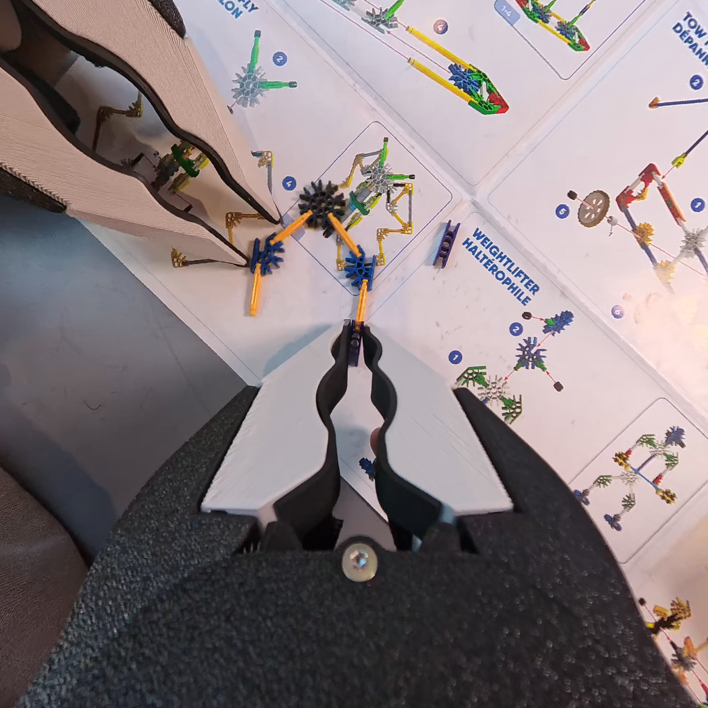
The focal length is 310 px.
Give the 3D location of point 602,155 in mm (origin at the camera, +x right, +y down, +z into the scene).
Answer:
(123, -97, 155)

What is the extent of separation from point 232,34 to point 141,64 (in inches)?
3.41

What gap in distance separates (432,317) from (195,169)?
13.9cm

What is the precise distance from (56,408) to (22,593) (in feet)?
0.256

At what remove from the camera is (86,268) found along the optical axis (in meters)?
0.161

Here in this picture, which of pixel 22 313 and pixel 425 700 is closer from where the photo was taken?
pixel 425 700

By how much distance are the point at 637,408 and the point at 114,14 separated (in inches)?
9.97

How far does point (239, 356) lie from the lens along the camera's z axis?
15.9 cm

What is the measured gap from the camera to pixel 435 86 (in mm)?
157

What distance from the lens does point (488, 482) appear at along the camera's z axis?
6.8cm

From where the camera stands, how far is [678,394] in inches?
6.01

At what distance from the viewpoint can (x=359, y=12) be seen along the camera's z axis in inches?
6.22

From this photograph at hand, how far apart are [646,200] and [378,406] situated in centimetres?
17.1

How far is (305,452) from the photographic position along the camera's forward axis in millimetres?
75

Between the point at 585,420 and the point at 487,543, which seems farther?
the point at 585,420

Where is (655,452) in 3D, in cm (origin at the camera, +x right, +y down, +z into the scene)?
(15.1, 5.0, 15.3)

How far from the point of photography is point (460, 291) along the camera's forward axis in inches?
6.17

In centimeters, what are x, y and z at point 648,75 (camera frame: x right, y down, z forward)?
(14.4, -13.6, 15.4)

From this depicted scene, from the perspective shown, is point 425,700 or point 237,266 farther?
point 237,266

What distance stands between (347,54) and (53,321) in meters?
0.197

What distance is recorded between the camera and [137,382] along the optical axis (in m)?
0.159
